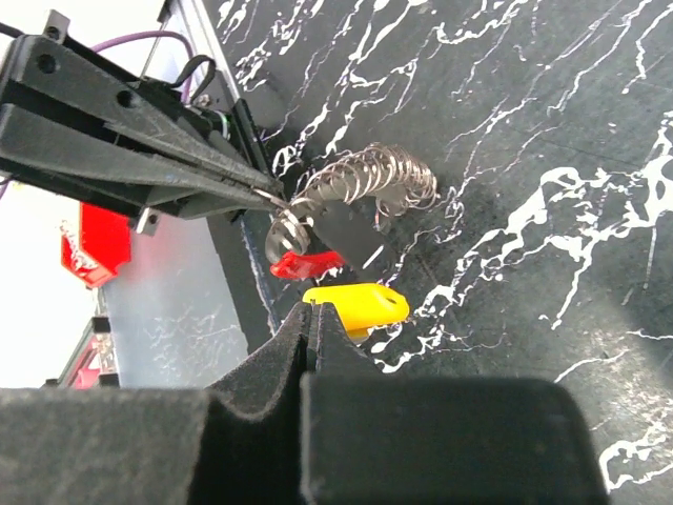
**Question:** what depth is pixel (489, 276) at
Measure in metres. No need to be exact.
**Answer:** 0.28 m

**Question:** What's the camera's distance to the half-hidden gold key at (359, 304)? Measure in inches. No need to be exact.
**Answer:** 6 in

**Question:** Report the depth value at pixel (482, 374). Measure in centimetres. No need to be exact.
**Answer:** 28 cm

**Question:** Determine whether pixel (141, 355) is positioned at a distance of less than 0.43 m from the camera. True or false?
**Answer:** false

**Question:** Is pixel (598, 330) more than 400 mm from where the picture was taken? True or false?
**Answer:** false

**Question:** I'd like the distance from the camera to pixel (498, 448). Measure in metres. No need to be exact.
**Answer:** 0.03 m

